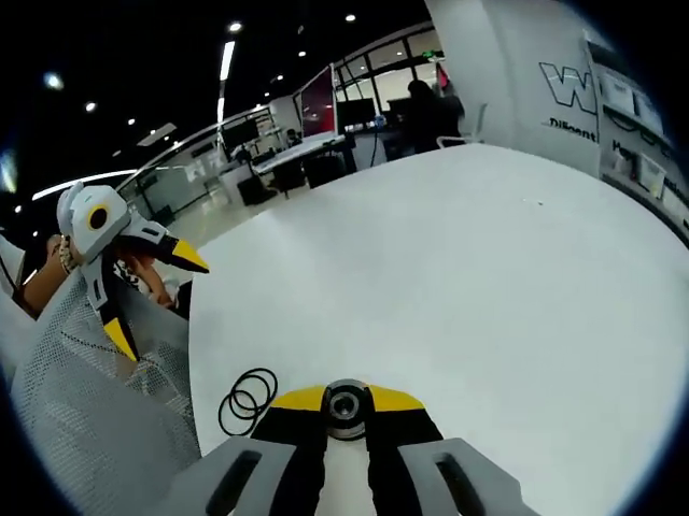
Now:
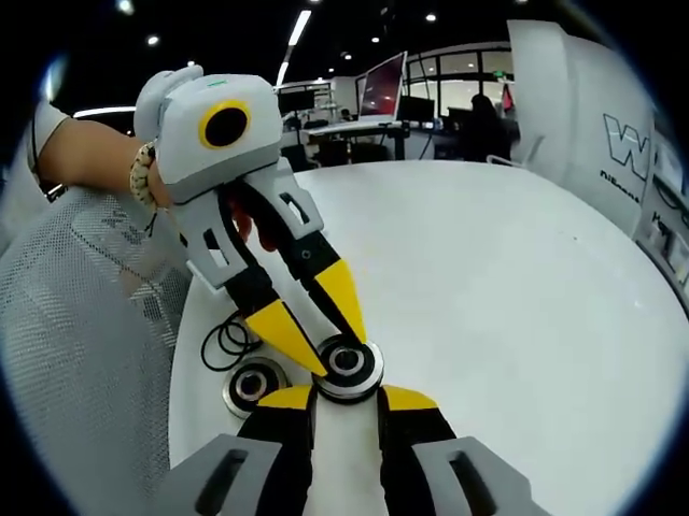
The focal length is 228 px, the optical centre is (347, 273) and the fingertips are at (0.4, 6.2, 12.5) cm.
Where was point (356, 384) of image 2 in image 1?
[353, 426]
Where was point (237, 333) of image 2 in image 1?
[245, 400]
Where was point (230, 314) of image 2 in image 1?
[234, 382]
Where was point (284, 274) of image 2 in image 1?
[262, 322]
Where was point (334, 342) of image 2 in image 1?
[331, 390]
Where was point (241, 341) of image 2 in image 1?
[251, 406]
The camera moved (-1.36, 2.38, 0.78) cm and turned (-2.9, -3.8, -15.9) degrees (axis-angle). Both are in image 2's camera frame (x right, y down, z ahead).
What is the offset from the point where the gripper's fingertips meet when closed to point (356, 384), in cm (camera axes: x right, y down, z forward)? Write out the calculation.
In image 1: (353, 426)
Lens distortion: too large to triangulate
Depth ≈ 11.3 cm
Right of the camera ≈ 0.5 cm
Down from the camera ≈ 6.1 cm
Offset = (right, down, depth) - fingertips = (0.5, 6.1, 11.3) - (0.4, 6.2, 12.5) = (0.1, -0.1, -1.2) cm
If I closed now, would that point be between the fingertips? yes
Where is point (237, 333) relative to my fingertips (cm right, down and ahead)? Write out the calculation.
In image 1: (245, 400)
Lens distortion: too large to triangulate
Depth ≈ 16.0 cm
Right of the camera ≈ -8.7 cm
Down from the camera ≈ 4.8 cm
Offset = (right, down, depth) - fingertips = (-8.7, 4.8, 16.0) - (0.4, 6.2, 12.5) = (-9.1, -1.4, 3.5) cm
If I closed now, would that point be between the fingertips? no
